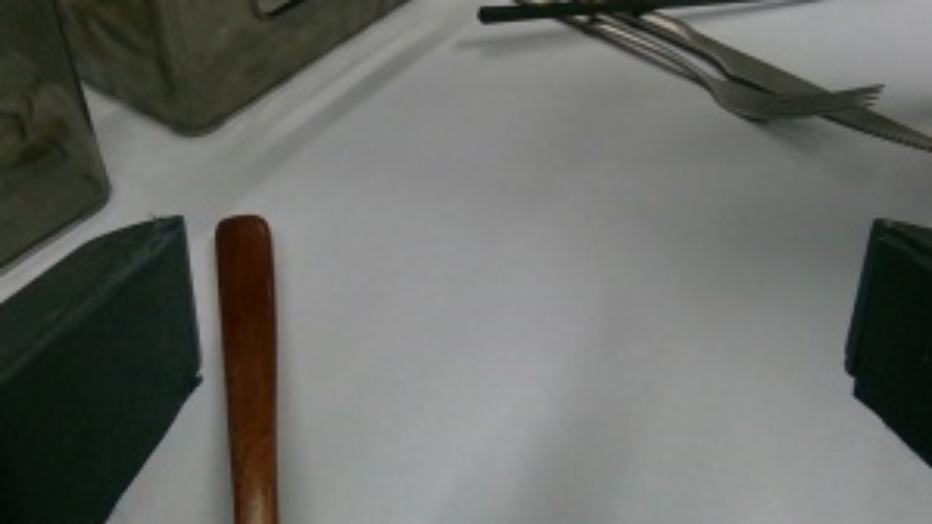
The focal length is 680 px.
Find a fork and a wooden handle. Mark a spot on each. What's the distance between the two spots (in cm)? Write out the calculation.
Fork: pixel (752, 101), depth ≈ 28.3 cm
Wooden handle: pixel (250, 385), depth ≈ 16.5 cm
Gap across the image ≈ 19.3 cm
Depth gap = 28.3 − 16.5 = 11.8 cm
Straight-line distance = √(gap across the image² + depth gap²) = √(19.3² + 11.8²) = 22.6 cm
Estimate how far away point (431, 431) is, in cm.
16.9
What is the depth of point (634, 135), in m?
0.265
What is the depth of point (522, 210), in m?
0.229
